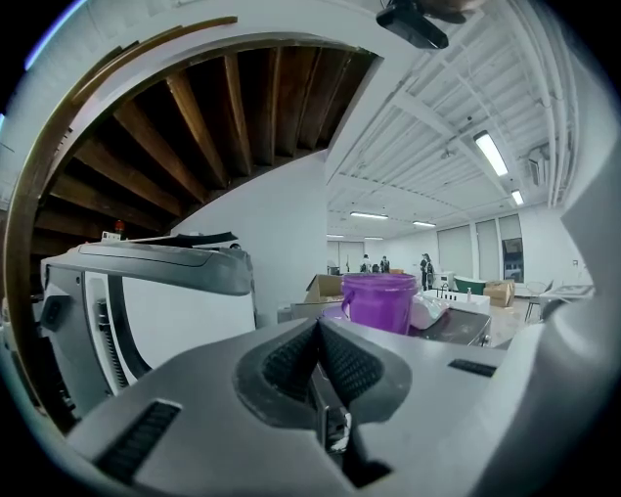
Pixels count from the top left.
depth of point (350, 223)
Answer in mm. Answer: ~4341 mm
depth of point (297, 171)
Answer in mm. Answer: ~1616 mm
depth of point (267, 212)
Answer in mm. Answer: ~1521 mm
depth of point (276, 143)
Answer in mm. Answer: ~1320 mm
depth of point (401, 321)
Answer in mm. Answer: ~243 mm
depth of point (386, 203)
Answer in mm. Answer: ~3350 mm
